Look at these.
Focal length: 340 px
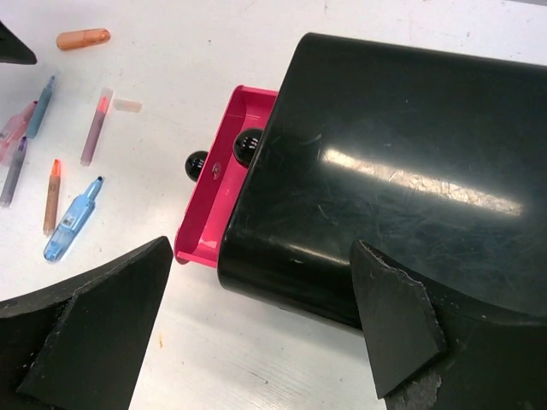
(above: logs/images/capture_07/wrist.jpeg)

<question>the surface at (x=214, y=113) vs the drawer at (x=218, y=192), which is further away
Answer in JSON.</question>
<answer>{"result": "surface at (x=214, y=113)"}</answer>
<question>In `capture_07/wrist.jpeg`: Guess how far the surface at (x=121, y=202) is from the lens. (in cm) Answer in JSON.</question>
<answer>{"result_cm": 42.1}</answer>
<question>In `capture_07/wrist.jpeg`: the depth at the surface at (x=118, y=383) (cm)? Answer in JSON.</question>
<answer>{"result_cm": 10.1}</answer>
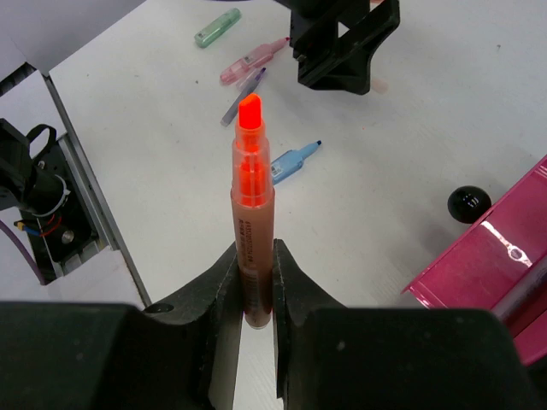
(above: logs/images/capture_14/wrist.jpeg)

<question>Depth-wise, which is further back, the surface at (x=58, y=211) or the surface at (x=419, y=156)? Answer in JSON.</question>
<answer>{"result": "surface at (x=58, y=211)"}</answer>
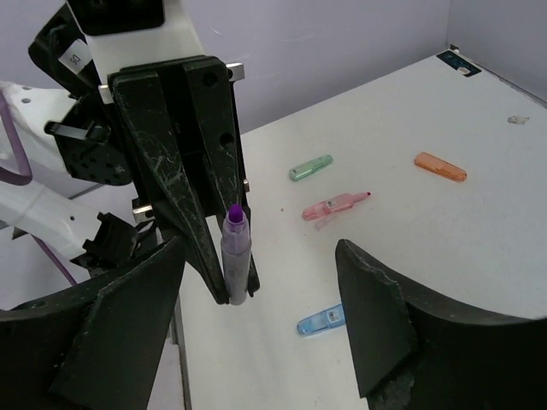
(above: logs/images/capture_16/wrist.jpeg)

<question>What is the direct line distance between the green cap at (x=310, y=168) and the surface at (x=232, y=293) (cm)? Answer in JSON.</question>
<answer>{"result_cm": 47.9}</answer>
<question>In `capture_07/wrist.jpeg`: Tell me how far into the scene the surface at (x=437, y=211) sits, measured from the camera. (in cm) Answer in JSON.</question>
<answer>{"result_cm": 17.5}</answer>
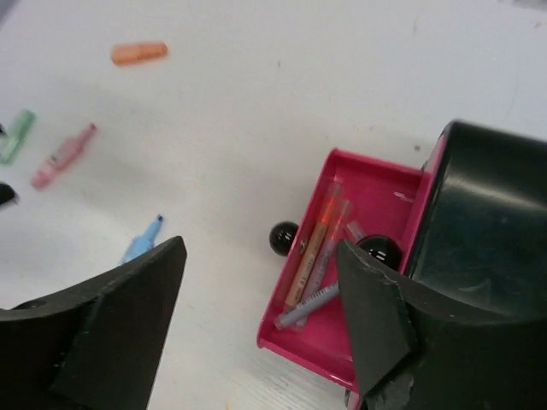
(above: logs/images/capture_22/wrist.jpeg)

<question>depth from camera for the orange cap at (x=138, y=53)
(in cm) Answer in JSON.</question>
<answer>{"result_cm": 47.6}</answer>
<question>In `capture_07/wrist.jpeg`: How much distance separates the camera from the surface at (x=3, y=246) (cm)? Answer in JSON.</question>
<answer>{"result_cm": 42.6}</answer>
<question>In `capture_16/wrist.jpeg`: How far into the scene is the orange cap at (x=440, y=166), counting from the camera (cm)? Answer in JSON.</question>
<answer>{"result_cm": 54.8}</answer>
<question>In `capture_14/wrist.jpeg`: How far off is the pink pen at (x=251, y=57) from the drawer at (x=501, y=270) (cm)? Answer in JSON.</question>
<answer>{"result_cm": 41.1}</answer>
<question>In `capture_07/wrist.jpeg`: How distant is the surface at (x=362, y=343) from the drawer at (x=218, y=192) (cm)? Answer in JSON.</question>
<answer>{"result_cm": 20.3}</answer>
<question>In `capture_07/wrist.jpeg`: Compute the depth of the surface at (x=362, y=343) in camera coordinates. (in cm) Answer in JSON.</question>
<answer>{"result_cm": 32.7}</answer>
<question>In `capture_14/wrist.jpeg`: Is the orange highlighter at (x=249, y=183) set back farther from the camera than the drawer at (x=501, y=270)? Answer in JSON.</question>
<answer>{"result": false}</answer>
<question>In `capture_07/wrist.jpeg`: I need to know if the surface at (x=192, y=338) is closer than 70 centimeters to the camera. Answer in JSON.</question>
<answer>{"result": true}</answer>
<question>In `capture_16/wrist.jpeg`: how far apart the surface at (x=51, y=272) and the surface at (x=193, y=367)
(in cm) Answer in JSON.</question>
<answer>{"result_cm": 39.3}</answer>
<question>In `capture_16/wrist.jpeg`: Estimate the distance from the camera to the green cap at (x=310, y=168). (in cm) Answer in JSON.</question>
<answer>{"result_cm": 62.0}</answer>
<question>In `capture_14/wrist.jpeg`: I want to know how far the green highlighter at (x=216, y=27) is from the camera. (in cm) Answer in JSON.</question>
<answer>{"result_cm": 52.5}</answer>
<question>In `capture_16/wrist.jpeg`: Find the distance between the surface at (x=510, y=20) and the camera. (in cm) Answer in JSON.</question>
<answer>{"result_cm": 60.8}</answer>
